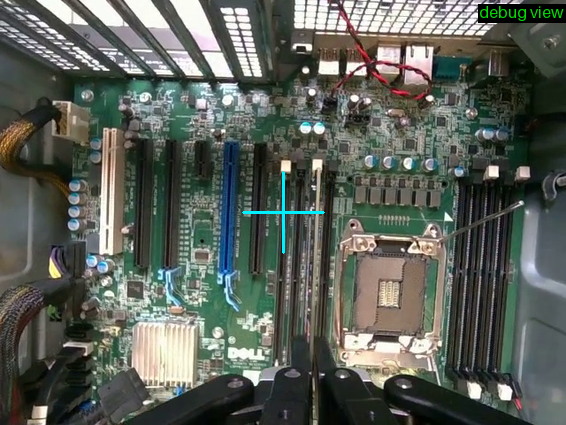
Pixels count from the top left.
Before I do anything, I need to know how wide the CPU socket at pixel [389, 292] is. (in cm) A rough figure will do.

8

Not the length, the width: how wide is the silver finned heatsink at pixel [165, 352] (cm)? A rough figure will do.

5

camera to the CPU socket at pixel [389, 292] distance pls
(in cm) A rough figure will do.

25

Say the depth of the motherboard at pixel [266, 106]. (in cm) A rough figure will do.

24

